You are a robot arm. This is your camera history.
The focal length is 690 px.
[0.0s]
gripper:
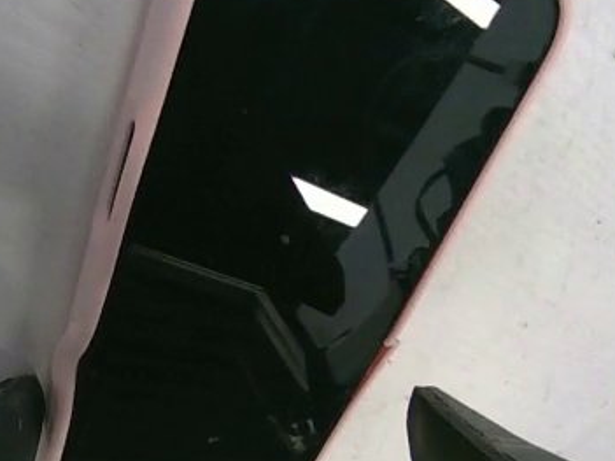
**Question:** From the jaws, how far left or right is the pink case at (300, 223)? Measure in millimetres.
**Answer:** With respect to the gripper tips, the lateral displacement of the pink case at (300, 223) is 16 millimeters right.

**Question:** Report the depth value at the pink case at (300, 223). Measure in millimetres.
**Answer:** The camera depth at the pink case at (300, 223) is 138 millimeters.

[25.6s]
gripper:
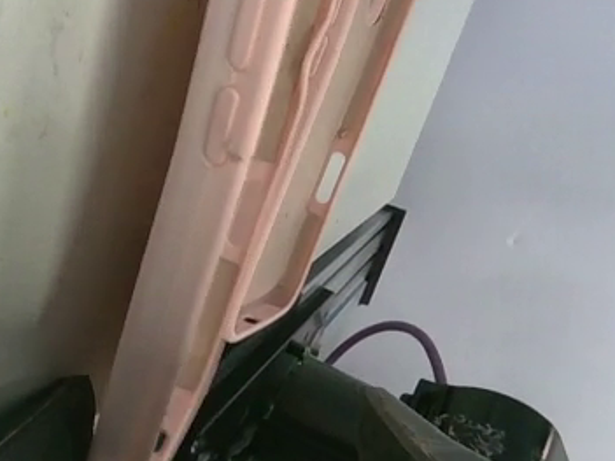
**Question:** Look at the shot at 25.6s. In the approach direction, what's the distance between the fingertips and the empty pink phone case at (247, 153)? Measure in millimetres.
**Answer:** Along the gripper's pointing direction, the empty pink phone case at (247, 153) lies ahead of the fingertips by 9 millimeters.

